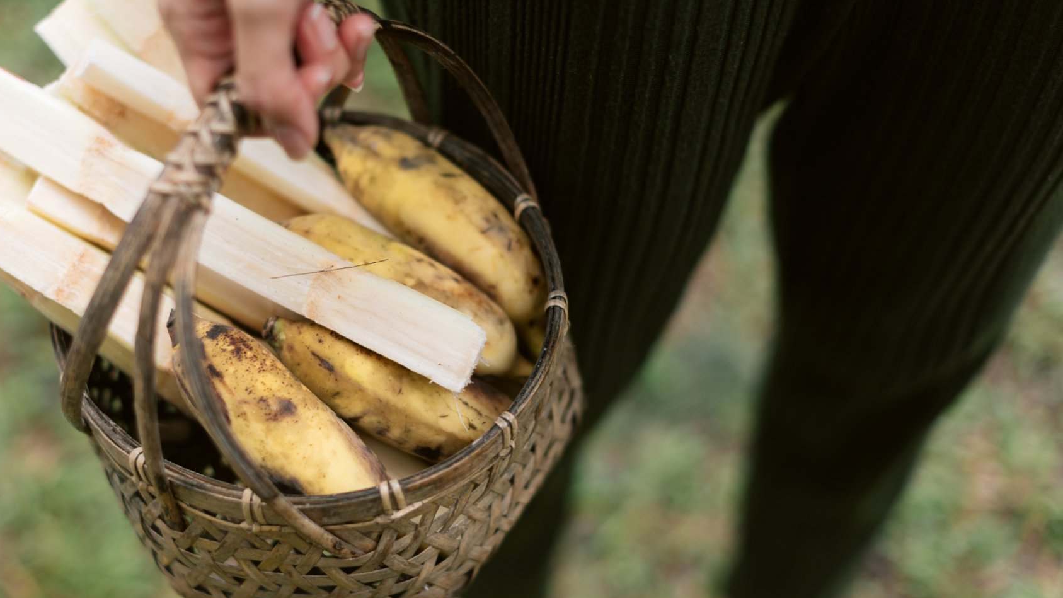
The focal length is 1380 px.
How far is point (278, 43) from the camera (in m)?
0.495
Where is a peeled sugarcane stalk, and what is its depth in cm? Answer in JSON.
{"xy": [224, 231], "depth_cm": 63.5}
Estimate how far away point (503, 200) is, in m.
0.657
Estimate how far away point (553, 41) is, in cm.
57.6
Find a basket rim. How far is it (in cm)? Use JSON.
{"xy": [425, 476], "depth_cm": 54.5}
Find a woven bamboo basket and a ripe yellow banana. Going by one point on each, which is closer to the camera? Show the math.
Woven bamboo basket: pixel (249, 510), depth ≈ 54.4 cm
Ripe yellow banana: pixel (384, 391), depth ≈ 60.5 cm
Compare the depths: 54.4 < 60.5
Closer to the camera: woven bamboo basket
